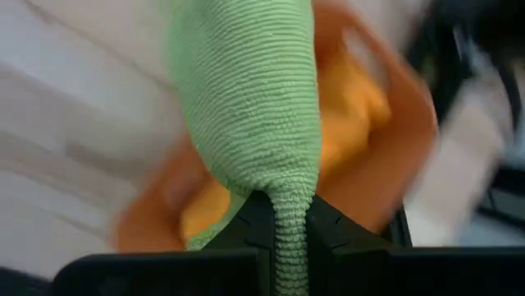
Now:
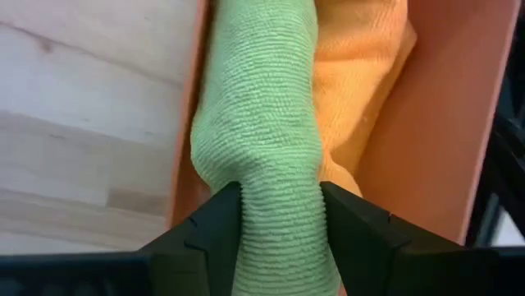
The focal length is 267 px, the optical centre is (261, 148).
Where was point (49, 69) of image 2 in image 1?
[45, 38]
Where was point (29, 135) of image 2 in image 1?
[14, 84]
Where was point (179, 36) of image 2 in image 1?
[155, 39]
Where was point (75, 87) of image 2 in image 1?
[63, 57]
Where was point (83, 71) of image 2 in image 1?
[72, 46]
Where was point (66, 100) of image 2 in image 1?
[53, 65]
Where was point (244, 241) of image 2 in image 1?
moved
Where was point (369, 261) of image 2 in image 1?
on the gripper
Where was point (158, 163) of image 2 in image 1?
[114, 132]
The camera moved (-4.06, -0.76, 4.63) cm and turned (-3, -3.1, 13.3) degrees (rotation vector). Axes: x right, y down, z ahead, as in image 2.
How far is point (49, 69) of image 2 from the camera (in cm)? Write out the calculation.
Match in image 1: (45, 38)
Lens distortion: small
Corrected for the turn = (45, 38) rotated by (3, 3.1, -13.3) degrees = (44, 77)
Shift in y = 77 - 69 = 8 px, too small to triangulate
Depth by eye ~ 15.1 cm
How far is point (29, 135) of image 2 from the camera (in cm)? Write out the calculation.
Match in image 1: (14, 84)
Lens distortion: small
Corrected for the turn = (14, 84) rotated by (3, 3.1, -13.3) degrees = (28, 128)
Shift in y = 128 - 135 = -7 px, too small to triangulate
Depth by eye ~ 15.3 cm
